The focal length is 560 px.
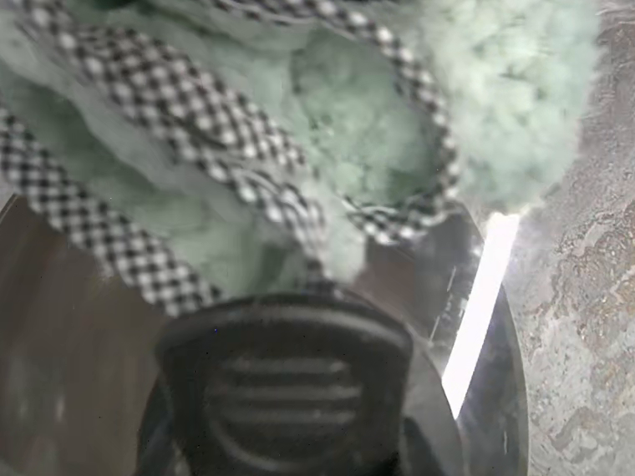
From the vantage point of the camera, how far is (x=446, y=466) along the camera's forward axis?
0.088m

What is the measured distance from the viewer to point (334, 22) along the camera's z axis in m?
0.094

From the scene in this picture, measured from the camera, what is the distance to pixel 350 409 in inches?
3.29

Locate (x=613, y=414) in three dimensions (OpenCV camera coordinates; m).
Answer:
(0.152, 0.082, 0.316)

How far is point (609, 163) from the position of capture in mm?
332

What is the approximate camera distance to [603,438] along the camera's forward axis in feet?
1.035

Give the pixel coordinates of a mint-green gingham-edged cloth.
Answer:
(200, 68)

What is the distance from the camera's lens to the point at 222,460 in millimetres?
83

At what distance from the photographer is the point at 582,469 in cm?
31.6

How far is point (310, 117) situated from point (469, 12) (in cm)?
3.6

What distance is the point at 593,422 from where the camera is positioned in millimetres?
318

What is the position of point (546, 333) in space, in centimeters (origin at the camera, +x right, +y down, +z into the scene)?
(12.6, 4.6, 32.9)
